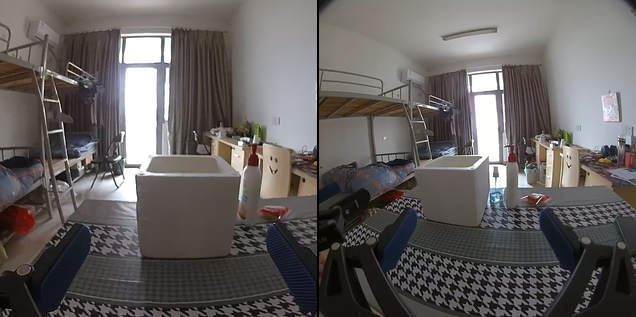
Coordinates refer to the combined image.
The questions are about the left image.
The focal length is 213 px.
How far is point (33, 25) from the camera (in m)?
2.208
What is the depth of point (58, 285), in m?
0.069
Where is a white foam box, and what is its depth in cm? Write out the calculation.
Position in the image: (187, 205)
Endpoints: (136, 206), (237, 206)
Size in the image = 237 - 136 = 101 px
Real size: about 16.8 cm
Depth = focal length * real size / size in the image = 213 * 16.8 / 101 = 35.4 cm
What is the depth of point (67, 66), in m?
2.150
